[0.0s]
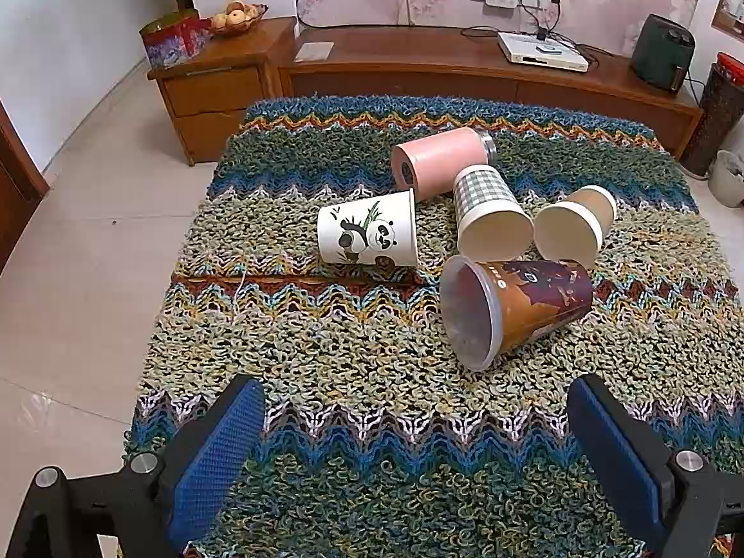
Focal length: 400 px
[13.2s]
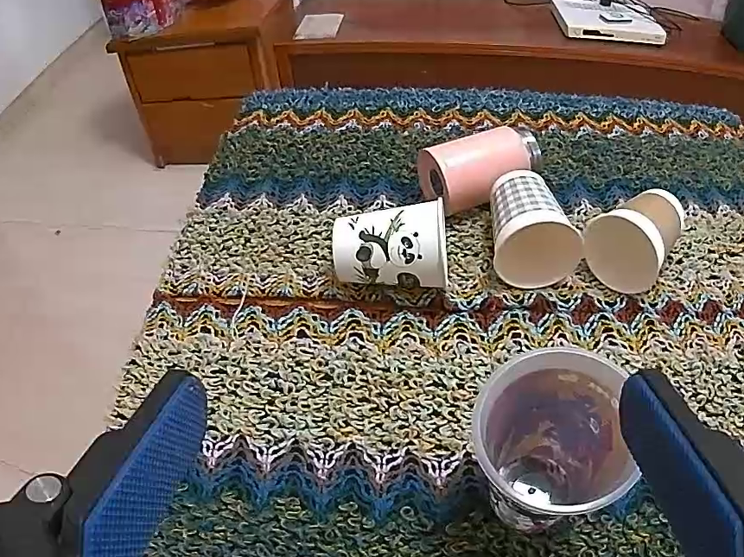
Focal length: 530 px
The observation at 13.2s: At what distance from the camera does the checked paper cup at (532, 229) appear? Around 15.7 inches.
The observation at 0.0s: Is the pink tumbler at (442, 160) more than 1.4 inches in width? Yep.
